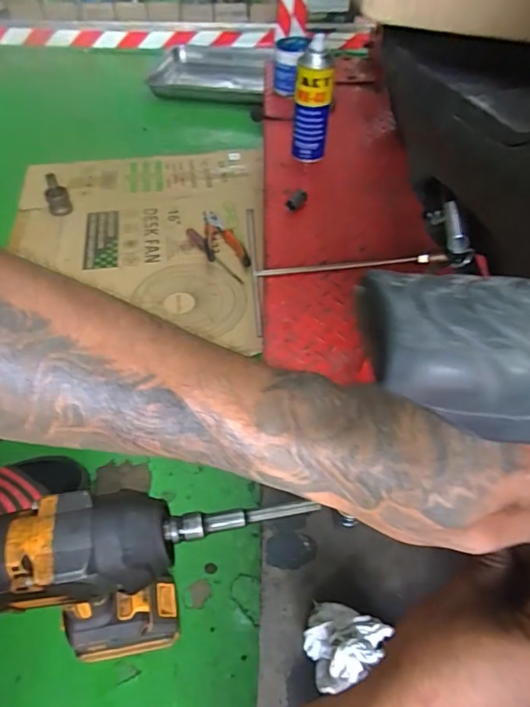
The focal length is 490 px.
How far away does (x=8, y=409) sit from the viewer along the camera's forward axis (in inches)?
8.49

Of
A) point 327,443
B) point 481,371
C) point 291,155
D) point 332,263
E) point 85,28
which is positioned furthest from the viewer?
point 85,28

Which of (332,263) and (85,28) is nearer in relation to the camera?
(332,263)

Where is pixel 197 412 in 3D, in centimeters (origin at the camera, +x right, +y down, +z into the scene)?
(-3.1, 2.8, 21.1)

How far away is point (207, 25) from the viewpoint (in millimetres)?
1659

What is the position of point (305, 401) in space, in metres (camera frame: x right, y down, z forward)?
(0.017, 0.024, 0.219)

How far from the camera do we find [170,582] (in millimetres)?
523

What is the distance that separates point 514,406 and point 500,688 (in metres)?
0.211

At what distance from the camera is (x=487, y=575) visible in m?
0.271

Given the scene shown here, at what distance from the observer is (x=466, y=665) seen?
0.223m

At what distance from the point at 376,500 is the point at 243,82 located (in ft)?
5.569

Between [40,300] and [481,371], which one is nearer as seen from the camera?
[481,371]

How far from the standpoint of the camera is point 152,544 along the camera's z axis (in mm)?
352

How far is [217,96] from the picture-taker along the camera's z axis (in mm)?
1454

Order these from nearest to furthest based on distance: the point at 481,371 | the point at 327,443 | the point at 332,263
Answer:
the point at 481,371
the point at 327,443
the point at 332,263

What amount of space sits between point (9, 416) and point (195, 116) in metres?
1.444

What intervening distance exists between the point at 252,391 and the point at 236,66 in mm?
1710

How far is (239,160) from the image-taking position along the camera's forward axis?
124.5 cm

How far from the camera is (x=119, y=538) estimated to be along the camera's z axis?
34.0cm

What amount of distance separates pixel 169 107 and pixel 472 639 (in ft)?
5.145

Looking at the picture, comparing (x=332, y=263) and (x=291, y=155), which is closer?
(x=332, y=263)

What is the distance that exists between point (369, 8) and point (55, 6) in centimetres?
179.0

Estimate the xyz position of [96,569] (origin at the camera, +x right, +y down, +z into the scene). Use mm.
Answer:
(-122, 157, 331)
